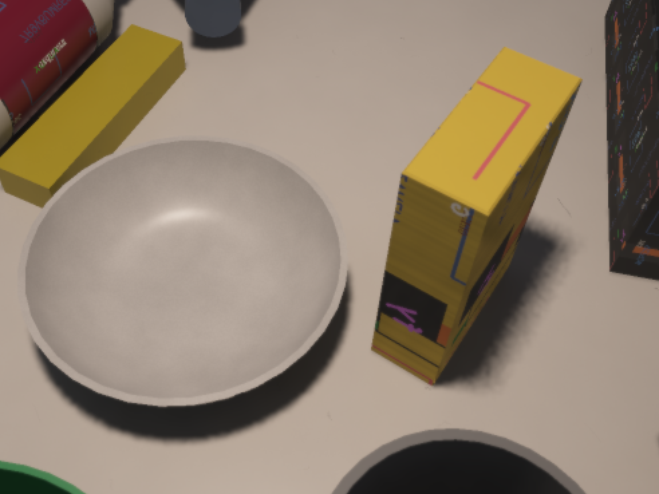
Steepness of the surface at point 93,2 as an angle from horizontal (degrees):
66
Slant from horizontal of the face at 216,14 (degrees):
90
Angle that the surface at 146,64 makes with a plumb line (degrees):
90
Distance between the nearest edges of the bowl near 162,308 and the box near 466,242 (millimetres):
15
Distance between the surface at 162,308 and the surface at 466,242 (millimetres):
146
